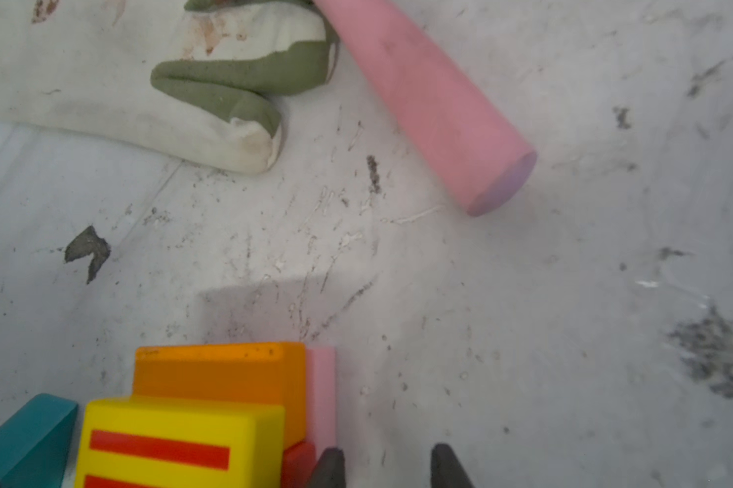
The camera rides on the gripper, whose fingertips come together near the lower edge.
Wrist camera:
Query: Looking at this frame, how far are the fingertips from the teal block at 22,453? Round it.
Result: 16 cm.
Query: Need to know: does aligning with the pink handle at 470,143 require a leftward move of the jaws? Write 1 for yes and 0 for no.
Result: 0
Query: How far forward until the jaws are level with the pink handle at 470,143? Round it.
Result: 4 cm.
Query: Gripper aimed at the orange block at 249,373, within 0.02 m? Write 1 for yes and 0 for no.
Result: 0
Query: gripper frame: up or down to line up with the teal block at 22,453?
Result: Down.
